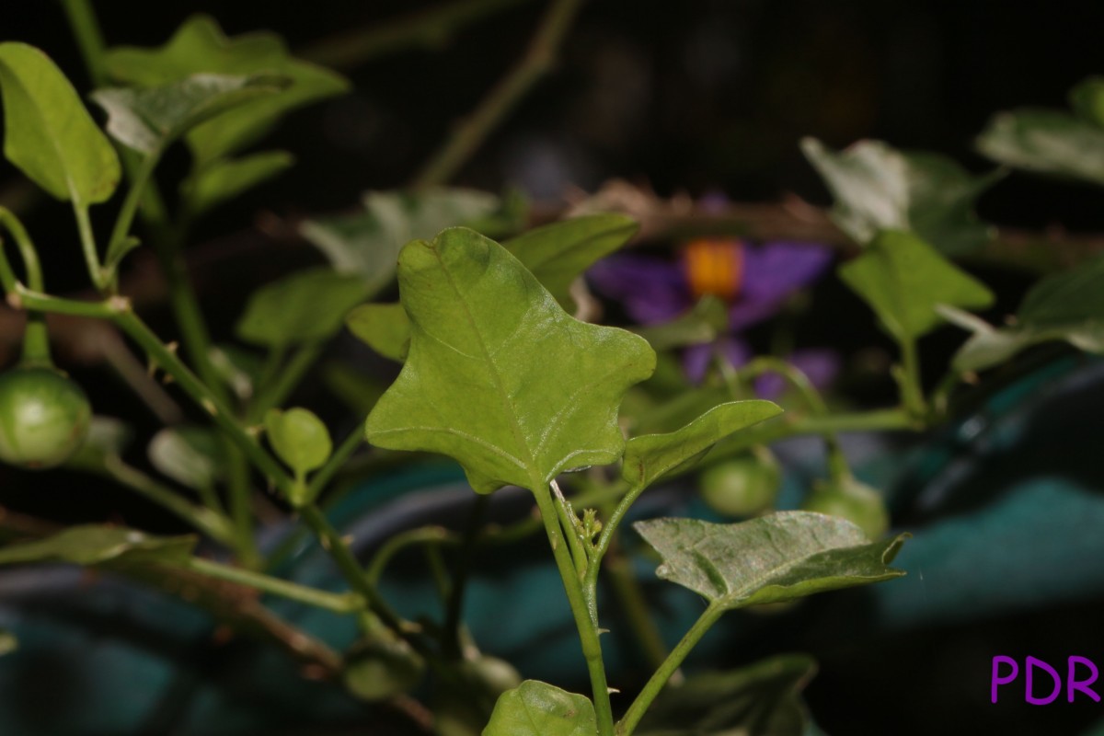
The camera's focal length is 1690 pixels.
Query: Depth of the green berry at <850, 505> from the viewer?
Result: 21.8 centimetres
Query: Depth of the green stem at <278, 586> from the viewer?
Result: 19.4 centimetres
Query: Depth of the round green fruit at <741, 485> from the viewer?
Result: 22.5 centimetres
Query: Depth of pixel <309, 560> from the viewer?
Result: 24.1 centimetres
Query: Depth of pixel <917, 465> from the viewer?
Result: 24.6 centimetres
